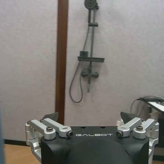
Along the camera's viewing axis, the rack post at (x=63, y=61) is 0.64 m out.
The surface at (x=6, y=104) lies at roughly 1.65 m from the camera.
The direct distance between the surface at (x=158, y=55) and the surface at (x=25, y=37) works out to 1.50 m.
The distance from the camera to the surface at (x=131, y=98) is 1.52 m.
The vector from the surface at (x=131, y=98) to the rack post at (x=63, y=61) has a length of 1.13 m.
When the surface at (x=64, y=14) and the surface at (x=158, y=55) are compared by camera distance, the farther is the surface at (x=158, y=55).
